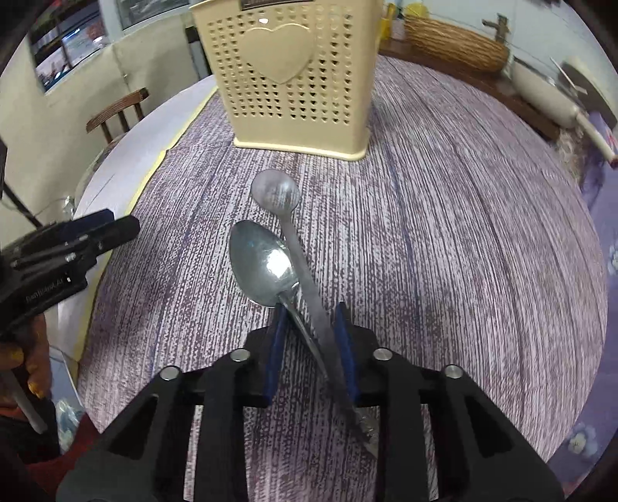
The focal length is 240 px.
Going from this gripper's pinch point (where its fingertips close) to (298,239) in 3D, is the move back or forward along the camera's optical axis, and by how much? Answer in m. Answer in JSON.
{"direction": "forward", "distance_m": 0.022}

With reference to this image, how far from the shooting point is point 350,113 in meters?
0.159

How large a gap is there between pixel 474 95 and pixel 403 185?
1.273ft

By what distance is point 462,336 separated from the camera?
113 millimetres

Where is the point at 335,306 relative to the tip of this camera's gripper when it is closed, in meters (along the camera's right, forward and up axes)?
(0.013, 0.002, 0.005)

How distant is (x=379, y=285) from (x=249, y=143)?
0.179m

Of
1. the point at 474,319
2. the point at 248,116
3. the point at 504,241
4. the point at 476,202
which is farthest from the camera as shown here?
the point at 248,116

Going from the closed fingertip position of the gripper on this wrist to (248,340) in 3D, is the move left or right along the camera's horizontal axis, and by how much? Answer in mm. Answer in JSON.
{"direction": "left", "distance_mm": 26}

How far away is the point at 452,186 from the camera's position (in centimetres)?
17.6

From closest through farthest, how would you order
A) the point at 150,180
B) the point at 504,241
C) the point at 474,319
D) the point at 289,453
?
1. the point at 289,453
2. the point at 474,319
3. the point at 504,241
4. the point at 150,180

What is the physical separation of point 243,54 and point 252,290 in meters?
0.171

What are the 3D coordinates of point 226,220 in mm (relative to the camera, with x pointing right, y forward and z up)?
(-62, 167, 22)

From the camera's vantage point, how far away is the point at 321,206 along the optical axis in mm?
170

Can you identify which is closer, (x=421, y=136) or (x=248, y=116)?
(x=248, y=116)

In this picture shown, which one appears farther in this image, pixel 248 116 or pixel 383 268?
pixel 248 116

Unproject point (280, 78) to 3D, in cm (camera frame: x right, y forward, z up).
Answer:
(-2.2, 14.3, 12.8)

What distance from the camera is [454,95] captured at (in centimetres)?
29.7

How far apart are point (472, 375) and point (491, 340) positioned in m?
0.027

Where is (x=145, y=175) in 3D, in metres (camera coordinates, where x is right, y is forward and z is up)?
(-0.188, 0.215, 0.085)

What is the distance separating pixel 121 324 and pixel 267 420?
0.124 m

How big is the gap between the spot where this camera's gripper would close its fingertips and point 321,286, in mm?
18

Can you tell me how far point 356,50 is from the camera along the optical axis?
0.110 metres

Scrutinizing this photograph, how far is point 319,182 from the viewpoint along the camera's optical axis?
0.183 m

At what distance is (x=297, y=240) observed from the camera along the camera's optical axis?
15.2 cm

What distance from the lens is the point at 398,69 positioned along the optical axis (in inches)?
14.11

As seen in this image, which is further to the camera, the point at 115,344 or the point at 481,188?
the point at 481,188

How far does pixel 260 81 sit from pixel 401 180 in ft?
0.462
